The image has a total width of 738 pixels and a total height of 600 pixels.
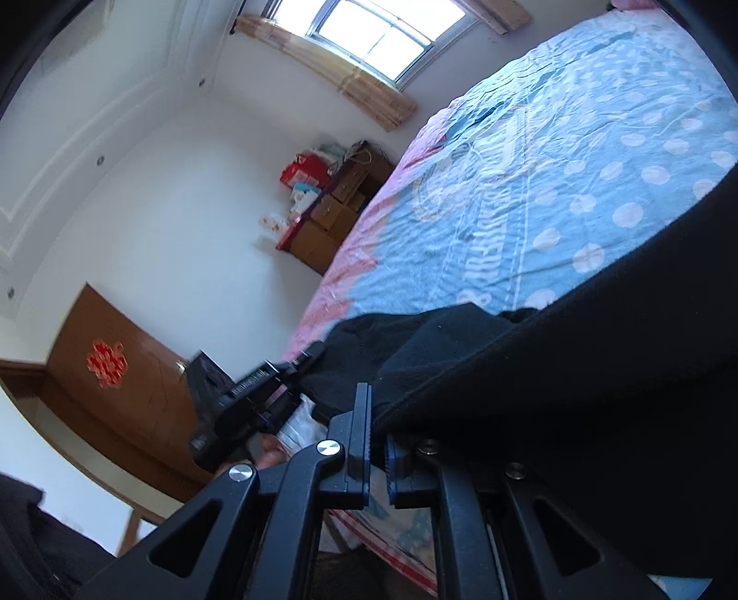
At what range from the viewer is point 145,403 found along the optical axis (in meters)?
1.463

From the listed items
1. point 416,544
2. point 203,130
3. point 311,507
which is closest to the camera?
point 311,507

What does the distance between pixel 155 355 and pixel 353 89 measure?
8.410 feet

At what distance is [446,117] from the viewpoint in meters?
0.895

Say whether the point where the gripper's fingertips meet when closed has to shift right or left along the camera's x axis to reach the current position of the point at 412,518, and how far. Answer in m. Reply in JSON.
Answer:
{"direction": "right", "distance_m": 0.029}

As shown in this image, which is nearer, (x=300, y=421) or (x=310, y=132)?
(x=300, y=421)

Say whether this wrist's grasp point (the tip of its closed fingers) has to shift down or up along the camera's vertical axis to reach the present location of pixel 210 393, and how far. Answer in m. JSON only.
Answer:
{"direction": "down", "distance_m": 0.031}

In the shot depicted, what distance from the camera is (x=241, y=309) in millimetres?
2091

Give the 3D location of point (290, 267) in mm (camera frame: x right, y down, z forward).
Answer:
(-697, -426, 2338)

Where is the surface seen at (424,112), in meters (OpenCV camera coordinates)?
(0.430, -1.688, 1.860)

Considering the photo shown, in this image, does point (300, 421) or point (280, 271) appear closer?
point (300, 421)

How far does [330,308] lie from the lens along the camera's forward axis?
22.92 inches

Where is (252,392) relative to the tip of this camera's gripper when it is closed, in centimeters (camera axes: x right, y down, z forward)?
(-10.6, 2.9, 10.0)

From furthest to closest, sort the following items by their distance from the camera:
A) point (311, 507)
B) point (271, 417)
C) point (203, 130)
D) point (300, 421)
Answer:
point (203, 130)
point (300, 421)
point (271, 417)
point (311, 507)

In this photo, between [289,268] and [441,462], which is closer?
[441,462]

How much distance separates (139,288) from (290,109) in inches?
84.95

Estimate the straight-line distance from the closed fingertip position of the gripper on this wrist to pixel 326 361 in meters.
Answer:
0.168

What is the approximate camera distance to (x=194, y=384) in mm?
234

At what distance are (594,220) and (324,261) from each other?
7.106 ft

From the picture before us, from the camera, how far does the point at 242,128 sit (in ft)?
7.275

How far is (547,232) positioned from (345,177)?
2.222 metres

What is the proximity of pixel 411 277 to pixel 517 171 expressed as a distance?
0.222 metres

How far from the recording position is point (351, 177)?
216.3 centimetres

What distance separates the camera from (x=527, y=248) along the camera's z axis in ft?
0.778

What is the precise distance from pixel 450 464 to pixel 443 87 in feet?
8.002

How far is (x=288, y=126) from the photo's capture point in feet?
7.766

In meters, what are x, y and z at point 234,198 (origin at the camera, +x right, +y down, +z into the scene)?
(-1.209, -1.053, 2.134)
